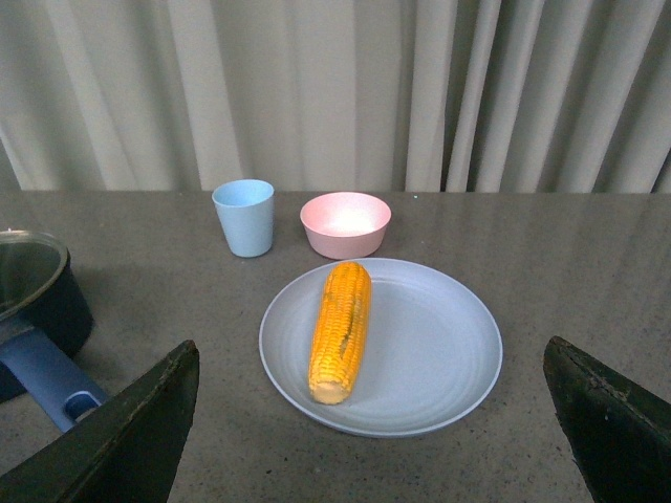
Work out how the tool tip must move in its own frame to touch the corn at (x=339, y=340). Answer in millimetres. 6 millimetres left, 172 millimetres down, 199 millimetres forward
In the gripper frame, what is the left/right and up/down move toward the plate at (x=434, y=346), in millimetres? 88 millimetres right, 212 millimetres down
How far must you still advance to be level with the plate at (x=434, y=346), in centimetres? 24 centimetres
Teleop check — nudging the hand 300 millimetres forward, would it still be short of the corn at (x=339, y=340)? no
